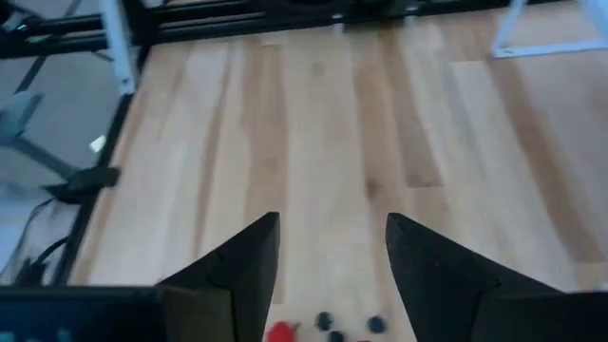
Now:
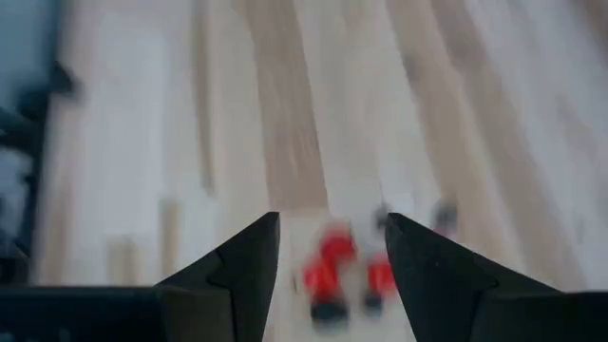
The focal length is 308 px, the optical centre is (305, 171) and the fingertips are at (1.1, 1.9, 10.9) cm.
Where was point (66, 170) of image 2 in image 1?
[95, 241]
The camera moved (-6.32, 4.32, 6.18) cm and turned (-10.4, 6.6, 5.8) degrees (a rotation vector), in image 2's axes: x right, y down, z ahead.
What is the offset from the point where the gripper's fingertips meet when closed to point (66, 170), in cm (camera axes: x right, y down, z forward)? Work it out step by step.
Same point in image 1: (95, 241)
Lens distortion: small
Corrected for the turn = (95, 241) rotated by (10.4, -6.6, -5.8) degrees = (53, 211)
Disparity in y = 211 − 170 = 41 px
Pixels from centre = 211 − 171 = 40 px
Depth = (focal length × move down − pixels from centre × move ahead) ÷ disparity = (308 × 4.32 − 40 × 6.18) ÷ 41 = (1330.56 − 247.2) ÷ 41 = 1083.36 ÷ 41 = 26.4 cm
Right of the camera ≈ -20.7 cm
Down from the camera ≈ -0.1 cm
From the fingertips = (right, down, depth) − fingertips = (-20.7, -0.1, 26.4) − (1.1, 1.9, 10.9) = (-21.8, -2.0, 15.5) cm
Between the fingers? no
